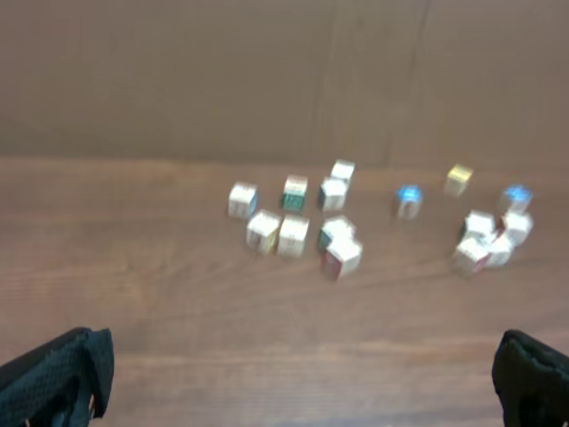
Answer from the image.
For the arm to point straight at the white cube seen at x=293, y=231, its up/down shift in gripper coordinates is 6 inches down.
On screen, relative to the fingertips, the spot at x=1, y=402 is lower.
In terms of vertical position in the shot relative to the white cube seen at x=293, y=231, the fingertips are further down.
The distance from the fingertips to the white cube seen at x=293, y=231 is 14 inches.
